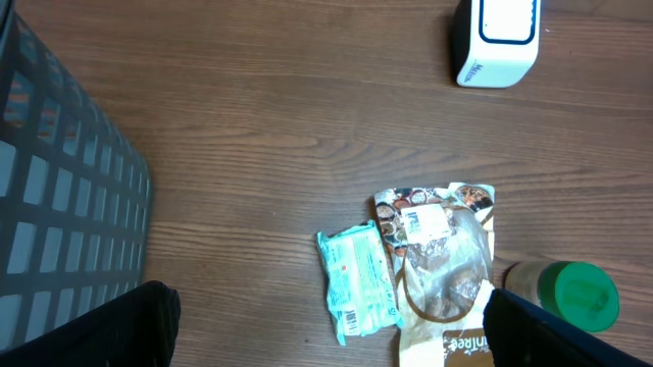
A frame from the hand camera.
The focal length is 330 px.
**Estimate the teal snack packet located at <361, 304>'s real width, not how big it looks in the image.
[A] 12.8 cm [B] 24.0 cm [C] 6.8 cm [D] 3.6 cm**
[C] 6.8 cm

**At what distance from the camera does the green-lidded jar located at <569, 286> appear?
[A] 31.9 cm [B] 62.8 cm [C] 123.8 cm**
[A] 31.9 cm

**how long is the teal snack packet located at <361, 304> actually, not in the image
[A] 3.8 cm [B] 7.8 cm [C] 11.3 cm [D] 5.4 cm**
[C] 11.3 cm

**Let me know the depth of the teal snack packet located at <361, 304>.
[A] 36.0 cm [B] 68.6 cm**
[A] 36.0 cm

